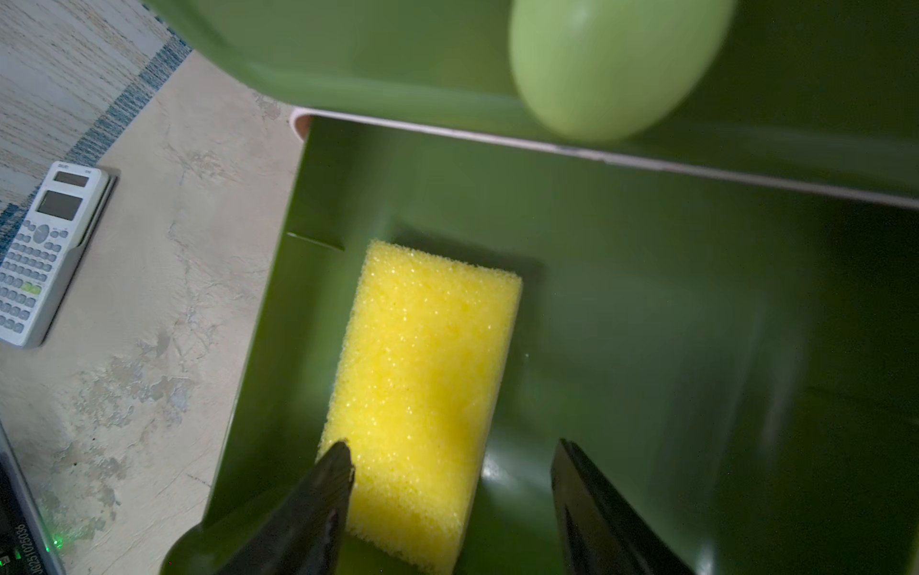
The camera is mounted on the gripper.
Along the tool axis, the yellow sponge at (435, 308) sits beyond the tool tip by 54 mm.
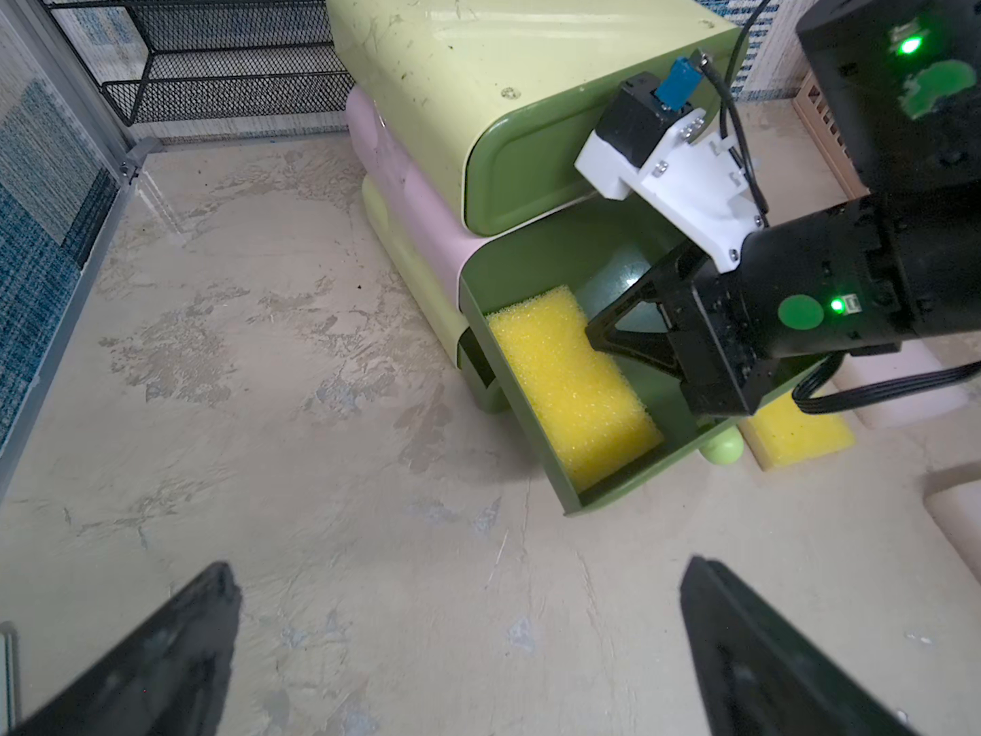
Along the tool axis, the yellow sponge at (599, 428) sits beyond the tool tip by 157 mm.
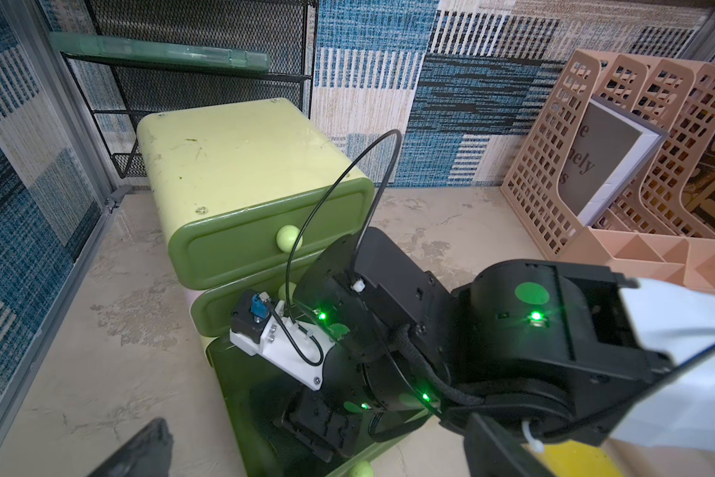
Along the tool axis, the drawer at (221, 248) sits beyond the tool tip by 185 mm.
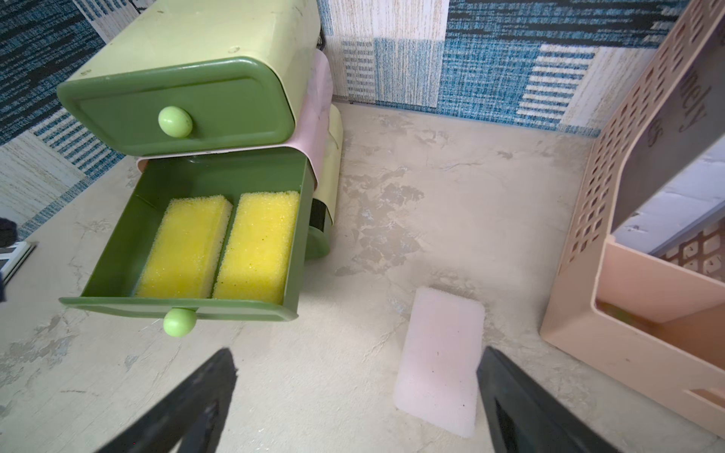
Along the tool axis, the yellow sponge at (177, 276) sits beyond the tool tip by 147 mm.
